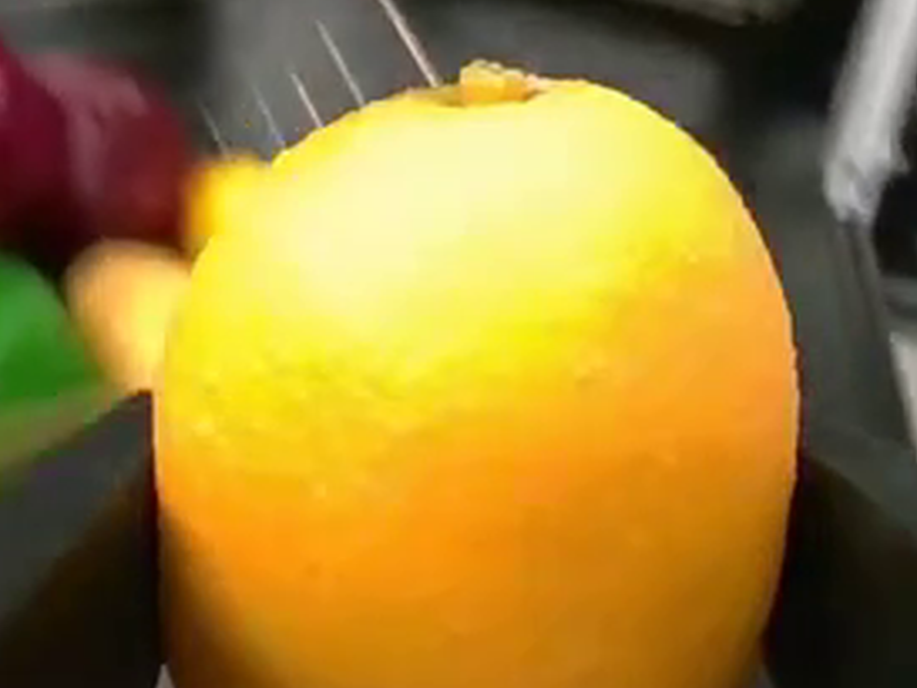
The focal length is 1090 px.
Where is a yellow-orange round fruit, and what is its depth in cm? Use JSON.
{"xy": [482, 394], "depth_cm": 7.5}
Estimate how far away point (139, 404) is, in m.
0.100
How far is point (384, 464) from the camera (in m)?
0.077
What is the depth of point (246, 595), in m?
0.083
